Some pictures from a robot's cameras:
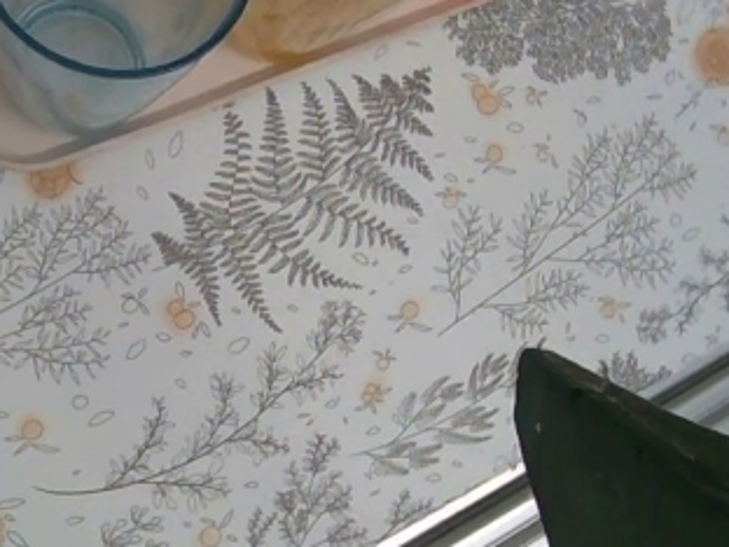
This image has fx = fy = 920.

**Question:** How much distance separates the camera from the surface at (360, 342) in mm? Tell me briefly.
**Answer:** Estimated at 424 mm.

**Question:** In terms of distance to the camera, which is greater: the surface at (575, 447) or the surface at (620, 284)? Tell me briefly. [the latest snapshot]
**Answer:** My answer is the surface at (620, 284).

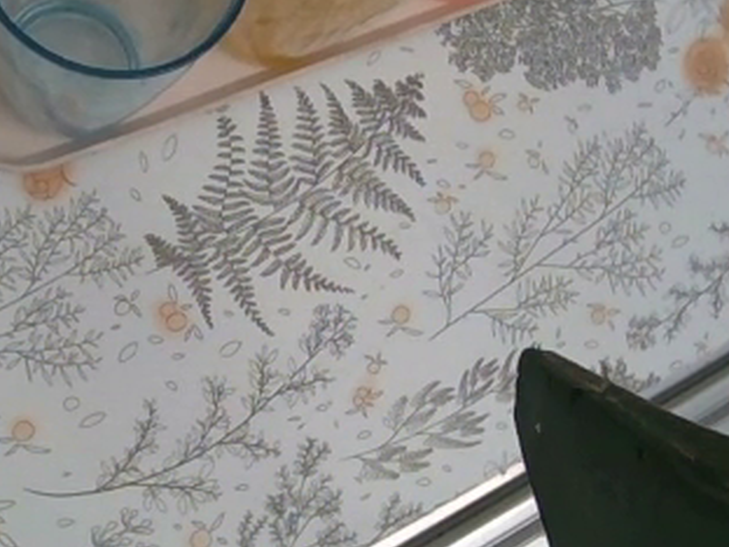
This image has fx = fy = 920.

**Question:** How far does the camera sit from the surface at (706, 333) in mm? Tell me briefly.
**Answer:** 504 mm.

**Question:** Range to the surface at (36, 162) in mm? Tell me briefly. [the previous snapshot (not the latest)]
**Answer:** It's 368 mm away.

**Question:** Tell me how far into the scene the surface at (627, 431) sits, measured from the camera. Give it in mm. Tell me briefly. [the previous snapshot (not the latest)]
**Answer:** The surface at (627, 431) sits about 113 mm away.

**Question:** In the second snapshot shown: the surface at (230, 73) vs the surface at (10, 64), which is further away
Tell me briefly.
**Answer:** The surface at (230, 73) is further.

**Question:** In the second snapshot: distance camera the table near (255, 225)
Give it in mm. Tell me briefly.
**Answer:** 410 mm.

